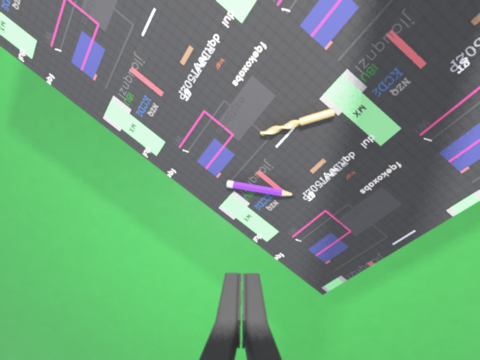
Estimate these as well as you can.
Determine if the end effector, advanced 14 centimeters along its pointing direction, would still be short of the pencil. Write 1 for yes and 0 for no.
1
Determine the axial distance between the fingertips and the drill bit. Use cm. Roughly is fine. Tell me briefly.
23 centimeters forward.
How much more must the gripper move forward for its fingers to be level with the surface at 284,116? Use cm. Roughly is fine. Tell me briefly.
24 centimeters along the approach axis.
Along the gripper's forward direction, how far do the fingertips have left to the surface at 256,13? Use cm. Roughly is fine. Tell me briefly.
About 25 centimeters, forward only.
The pencil: left or right of the hand? Answer in a sentence.
The answer is right.
What offset, measured in the gripper's frame, separates the fingertips from the surface at 79,103? Use cm. Roughly is fine. Answer in a sentence.
Shift 22 centimeters to the left, 0 centimeters up and 30 centimeters forward.
